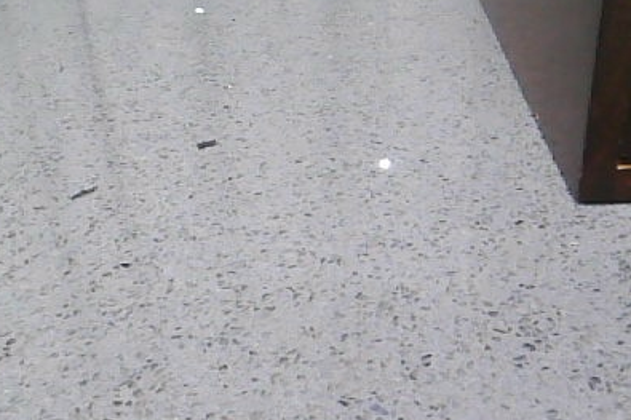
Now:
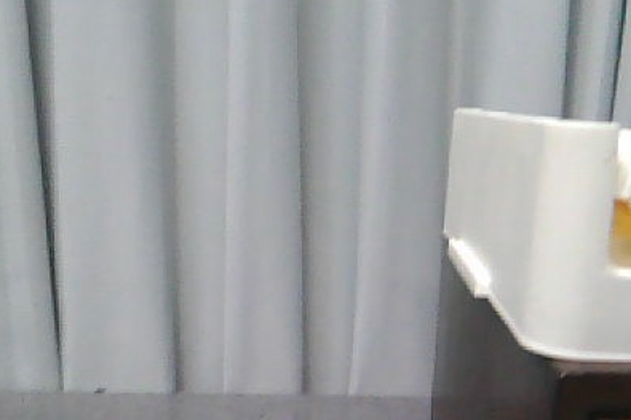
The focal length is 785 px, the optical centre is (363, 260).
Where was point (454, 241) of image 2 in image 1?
out of view
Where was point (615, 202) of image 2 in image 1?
out of view
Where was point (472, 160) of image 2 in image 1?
out of view
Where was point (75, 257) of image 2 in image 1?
out of view
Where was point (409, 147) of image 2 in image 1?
out of view
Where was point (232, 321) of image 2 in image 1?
out of view
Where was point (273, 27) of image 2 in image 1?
out of view
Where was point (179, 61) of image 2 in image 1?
out of view
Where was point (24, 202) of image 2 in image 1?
out of view
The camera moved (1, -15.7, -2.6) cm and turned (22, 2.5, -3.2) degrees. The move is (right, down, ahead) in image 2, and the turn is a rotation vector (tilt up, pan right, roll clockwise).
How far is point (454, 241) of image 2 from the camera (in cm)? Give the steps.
Same point in image 1: out of view, so can't triangulate
Depth ≈ 41.4 cm
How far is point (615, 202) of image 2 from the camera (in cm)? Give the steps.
Same point in image 1: out of view, so can't triangulate
Depth ≈ 24.6 cm
